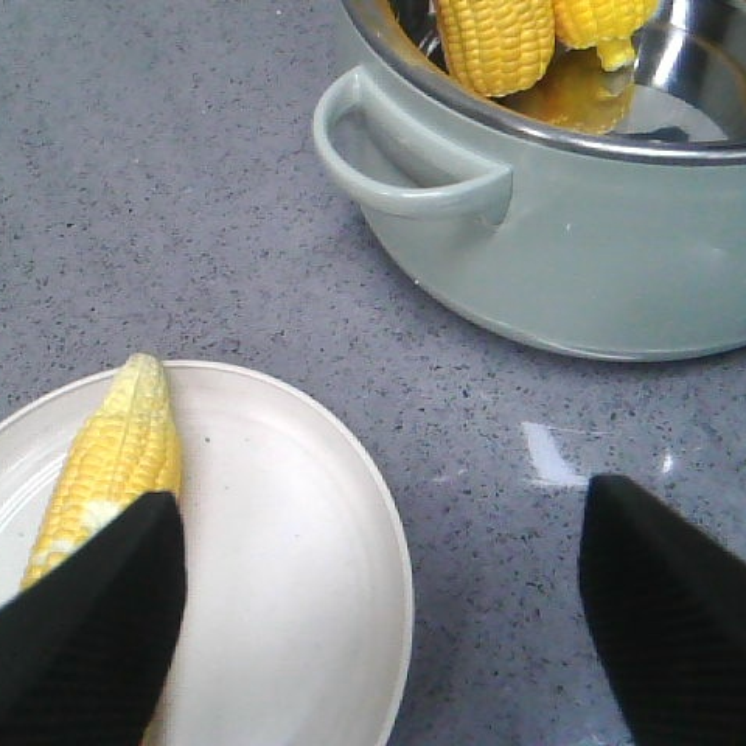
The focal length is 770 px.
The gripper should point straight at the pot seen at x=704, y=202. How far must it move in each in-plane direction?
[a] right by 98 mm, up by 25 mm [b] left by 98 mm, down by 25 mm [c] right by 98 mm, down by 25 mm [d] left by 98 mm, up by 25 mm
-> a
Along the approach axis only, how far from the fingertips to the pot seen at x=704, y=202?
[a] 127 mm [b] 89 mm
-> a
